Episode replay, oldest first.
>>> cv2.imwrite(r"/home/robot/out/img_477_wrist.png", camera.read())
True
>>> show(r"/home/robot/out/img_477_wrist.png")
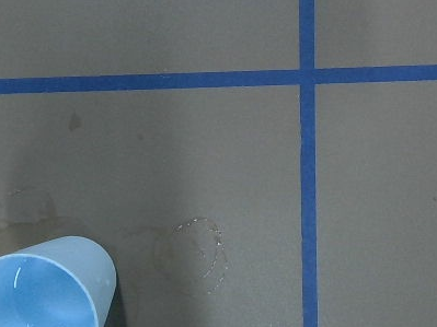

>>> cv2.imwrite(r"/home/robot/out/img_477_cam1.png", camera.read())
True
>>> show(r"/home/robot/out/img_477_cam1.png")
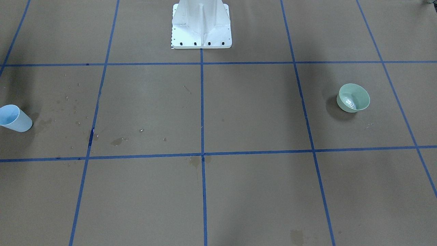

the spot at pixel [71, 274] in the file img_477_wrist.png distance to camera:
0.261 m
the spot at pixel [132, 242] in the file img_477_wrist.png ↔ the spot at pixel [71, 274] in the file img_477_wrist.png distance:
0.085 m
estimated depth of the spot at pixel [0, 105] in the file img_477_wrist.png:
0.338 m
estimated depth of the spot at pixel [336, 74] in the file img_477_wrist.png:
0.327 m
